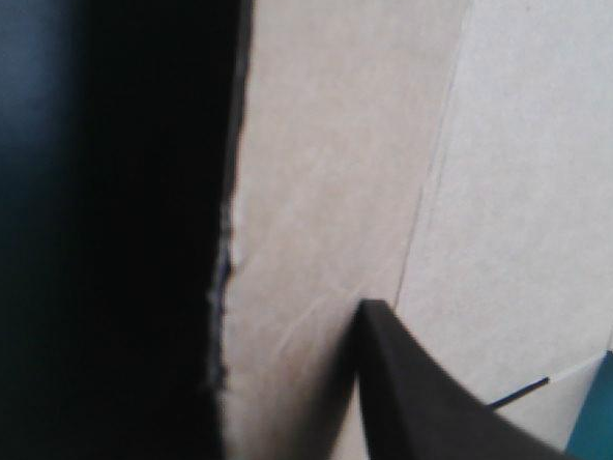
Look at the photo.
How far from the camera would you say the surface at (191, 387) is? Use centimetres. roughly 8.3 centimetres
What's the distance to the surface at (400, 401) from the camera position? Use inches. roughly 3.1 inches
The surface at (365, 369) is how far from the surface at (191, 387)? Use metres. roughly 0.038 metres
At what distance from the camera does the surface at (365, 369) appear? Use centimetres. roughly 10.6 centimetres
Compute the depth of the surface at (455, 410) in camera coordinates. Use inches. roughly 3.0 inches
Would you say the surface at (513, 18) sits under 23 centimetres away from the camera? yes
